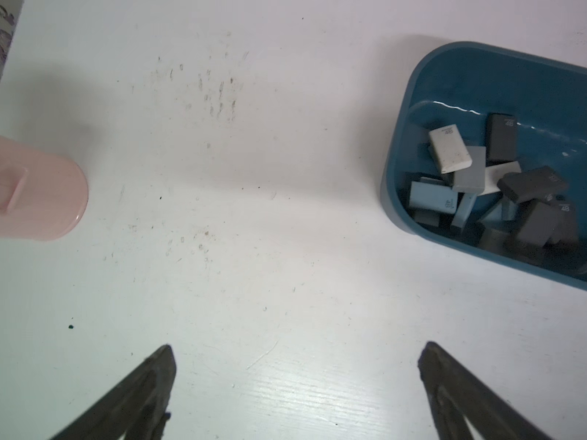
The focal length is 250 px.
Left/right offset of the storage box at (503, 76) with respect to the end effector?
right: 18.4 cm
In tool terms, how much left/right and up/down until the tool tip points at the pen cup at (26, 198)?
left: 24.2 cm, up: 0.2 cm
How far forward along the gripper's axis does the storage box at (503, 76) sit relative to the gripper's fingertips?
18.9 cm
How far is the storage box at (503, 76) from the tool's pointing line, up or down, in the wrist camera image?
up: 9.4 cm
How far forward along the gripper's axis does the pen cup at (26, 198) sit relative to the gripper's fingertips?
14.0 cm
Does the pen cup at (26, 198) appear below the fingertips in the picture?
no
